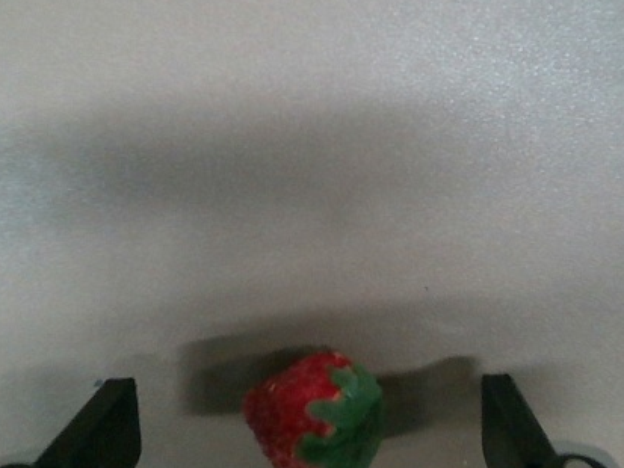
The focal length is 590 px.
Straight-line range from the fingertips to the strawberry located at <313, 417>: 2.6cm.
